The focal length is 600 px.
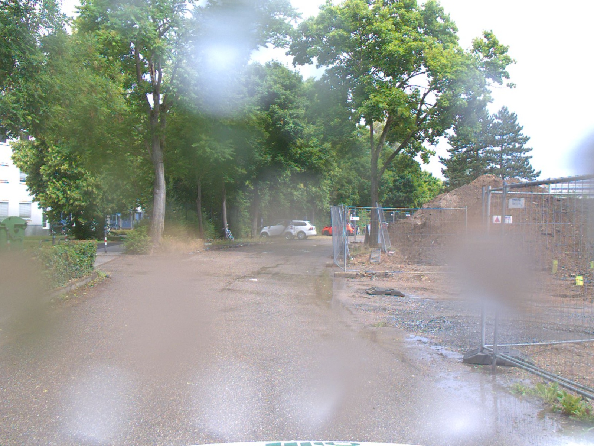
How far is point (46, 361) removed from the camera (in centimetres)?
672

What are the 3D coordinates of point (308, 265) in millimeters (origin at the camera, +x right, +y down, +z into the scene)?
(412, 1482, 22217)

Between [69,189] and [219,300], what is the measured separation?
92.4ft

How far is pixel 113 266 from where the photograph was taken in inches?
804

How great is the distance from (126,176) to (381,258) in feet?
34.8

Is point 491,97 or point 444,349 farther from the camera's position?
point 491,97

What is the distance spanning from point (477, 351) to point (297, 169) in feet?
98.8

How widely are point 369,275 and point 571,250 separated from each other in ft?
23.9

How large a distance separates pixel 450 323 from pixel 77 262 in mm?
8128

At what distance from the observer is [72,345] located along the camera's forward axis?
7.65 meters

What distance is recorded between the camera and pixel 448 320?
10649mm

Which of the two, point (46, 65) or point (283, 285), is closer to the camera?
point (46, 65)

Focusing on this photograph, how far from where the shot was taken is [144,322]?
9516 mm

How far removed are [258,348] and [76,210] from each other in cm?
3238

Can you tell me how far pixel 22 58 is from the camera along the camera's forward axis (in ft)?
30.2

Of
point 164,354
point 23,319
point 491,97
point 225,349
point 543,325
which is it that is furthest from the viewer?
point 491,97

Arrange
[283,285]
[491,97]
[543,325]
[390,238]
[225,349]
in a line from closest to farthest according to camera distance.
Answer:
[225,349] < [543,325] < [283,285] < [491,97] < [390,238]

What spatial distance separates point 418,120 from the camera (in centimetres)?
2421

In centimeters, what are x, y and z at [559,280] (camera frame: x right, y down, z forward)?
(729, 152, 1687)

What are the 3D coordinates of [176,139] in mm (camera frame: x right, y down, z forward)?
(-5701, -3746, 28220)

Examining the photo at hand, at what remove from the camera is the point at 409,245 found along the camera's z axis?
93.7 ft

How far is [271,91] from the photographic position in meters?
34.7

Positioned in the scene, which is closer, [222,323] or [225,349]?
[225,349]
